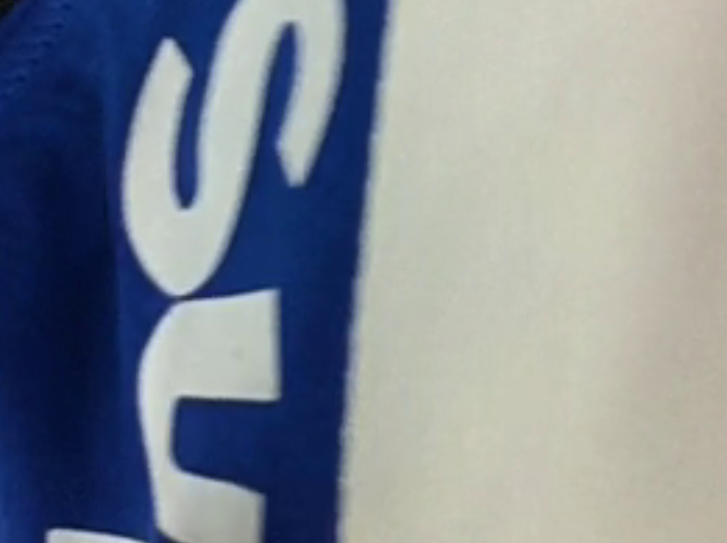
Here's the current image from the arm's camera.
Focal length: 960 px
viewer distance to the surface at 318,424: 0.09 meters
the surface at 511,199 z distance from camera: 0.08 meters
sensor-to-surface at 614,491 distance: 0.07 meters
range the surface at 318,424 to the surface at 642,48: 0.04 meters
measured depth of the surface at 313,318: 0.09 meters
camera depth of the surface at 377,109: 0.08 meters
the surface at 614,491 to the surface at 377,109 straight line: 0.04 meters
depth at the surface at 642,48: 0.07 meters
